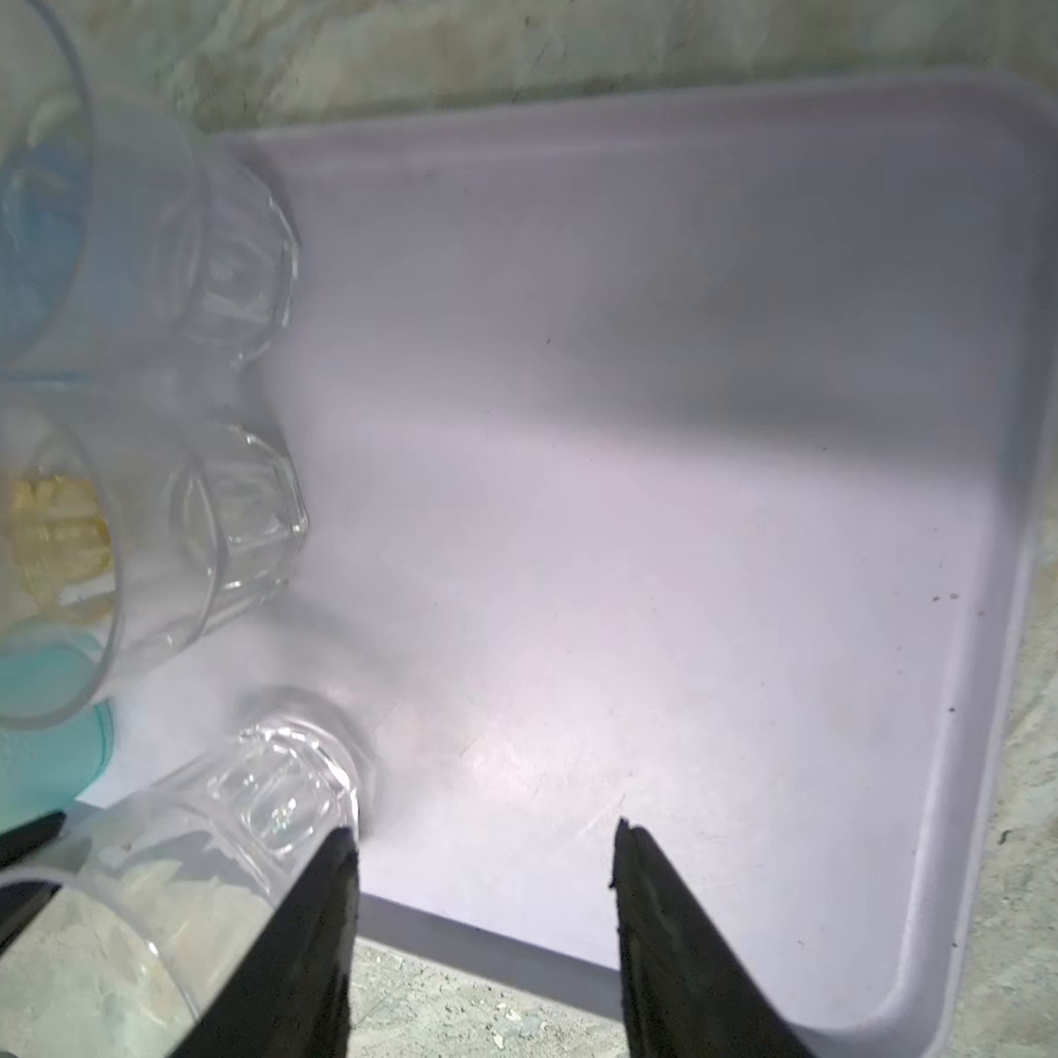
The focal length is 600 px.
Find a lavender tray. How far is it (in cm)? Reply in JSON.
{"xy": [711, 458], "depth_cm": 18.1}
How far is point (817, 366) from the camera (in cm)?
17.0
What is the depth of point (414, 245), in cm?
20.1
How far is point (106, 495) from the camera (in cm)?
13.8
